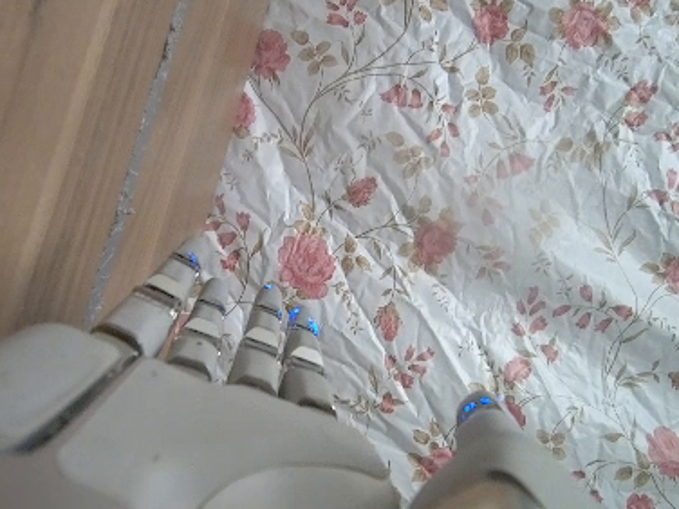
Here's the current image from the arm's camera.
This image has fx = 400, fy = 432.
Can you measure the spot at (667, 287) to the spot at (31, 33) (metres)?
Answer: 0.731 m
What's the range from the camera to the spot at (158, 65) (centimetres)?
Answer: 25.8 cm
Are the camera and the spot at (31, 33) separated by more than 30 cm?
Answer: No
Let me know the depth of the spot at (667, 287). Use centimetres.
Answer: 60.8 cm
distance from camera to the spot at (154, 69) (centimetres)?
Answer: 25.4 cm
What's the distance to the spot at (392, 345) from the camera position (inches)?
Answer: 21.1 in
